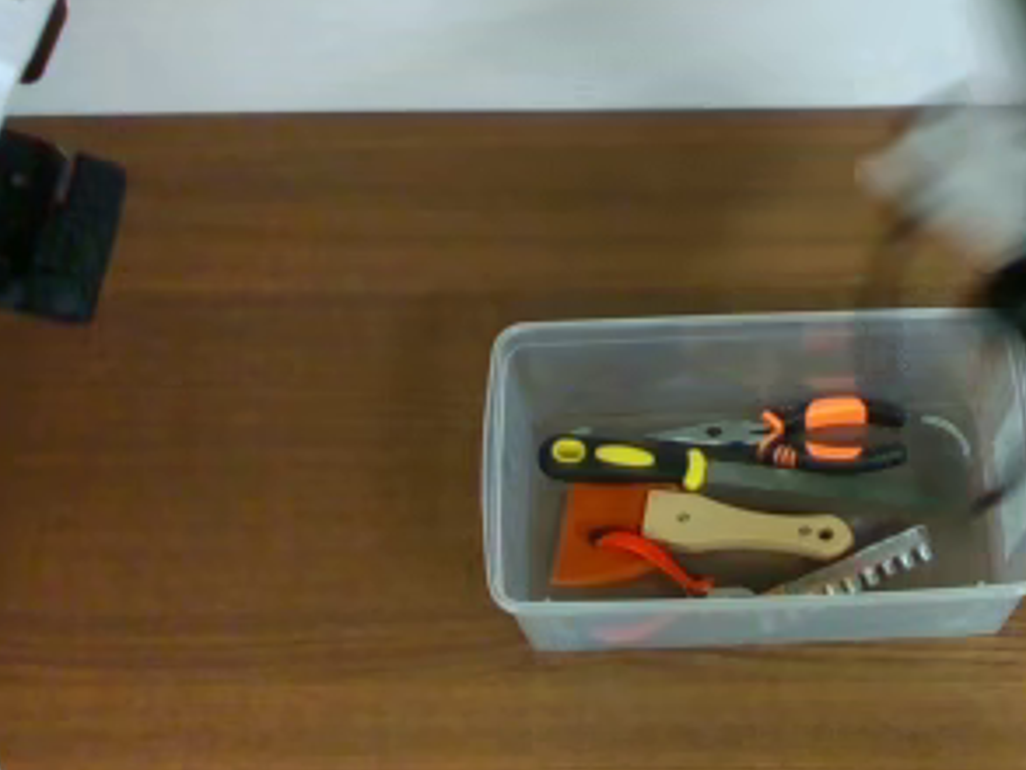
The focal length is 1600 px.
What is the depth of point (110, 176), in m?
0.641
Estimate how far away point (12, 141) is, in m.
0.607
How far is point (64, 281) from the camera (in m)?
0.636
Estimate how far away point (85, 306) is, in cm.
63.9
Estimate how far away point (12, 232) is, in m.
0.611
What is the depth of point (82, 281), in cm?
63.8
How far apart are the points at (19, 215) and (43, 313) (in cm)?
4.2
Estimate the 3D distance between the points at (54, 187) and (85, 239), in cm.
2.6
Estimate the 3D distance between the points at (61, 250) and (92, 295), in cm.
2.1
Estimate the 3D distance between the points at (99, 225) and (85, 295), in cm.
2.8
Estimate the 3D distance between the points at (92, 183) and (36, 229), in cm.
3.7
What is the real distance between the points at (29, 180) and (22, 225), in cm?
1.7
